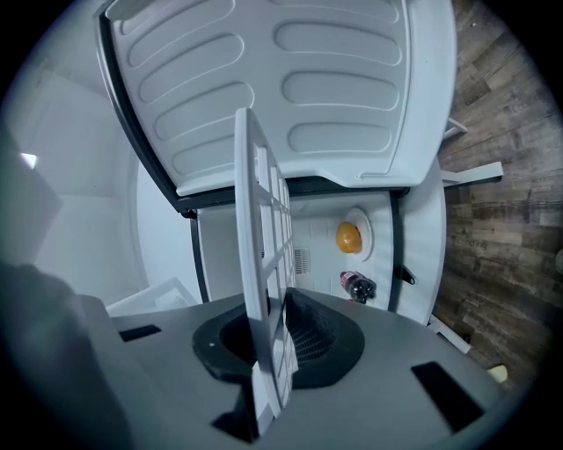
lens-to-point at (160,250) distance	88.3 centimetres
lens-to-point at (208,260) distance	27.6 centimetres
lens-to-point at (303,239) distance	44.7 centimetres
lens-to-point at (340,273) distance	41.9 centimetres
